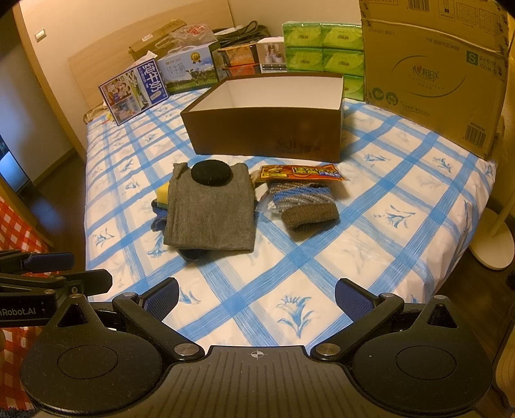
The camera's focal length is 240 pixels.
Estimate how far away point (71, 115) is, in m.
1.268
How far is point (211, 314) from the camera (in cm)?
30.2
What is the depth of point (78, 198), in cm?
165.7
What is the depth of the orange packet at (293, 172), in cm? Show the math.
Real size: about 14.1 cm
Edge pixels: (259, 172), (339, 172)
Apparent size = 339 - 259 = 80 px
Depth = focal length * real size / apparent size = 240 * 14.1 / 80 = 42.3 cm
